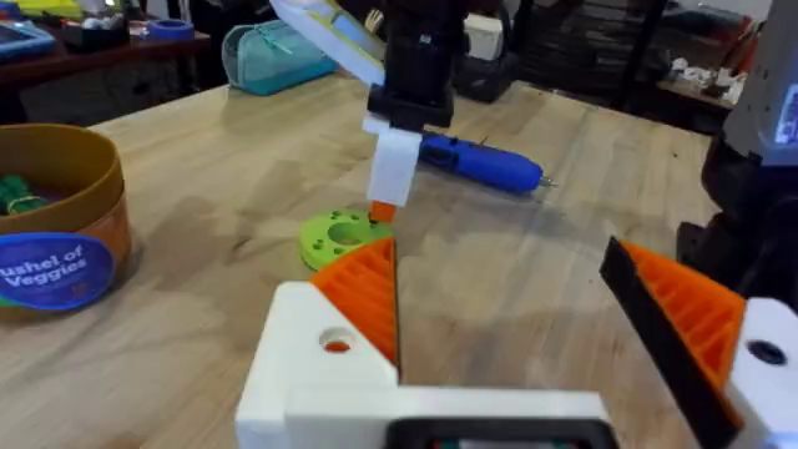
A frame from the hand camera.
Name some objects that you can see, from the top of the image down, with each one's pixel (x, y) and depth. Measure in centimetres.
blue tape roll: [168, 29]; 134.6 cm
teal pencil case: [268, 57]; 71.7 cm
brown round container: [81, 166]; 38.4 cm
blue glue gun: [510, 172]; 55.0 cm
green plastic disc: [326, 238]; 41.5 cm

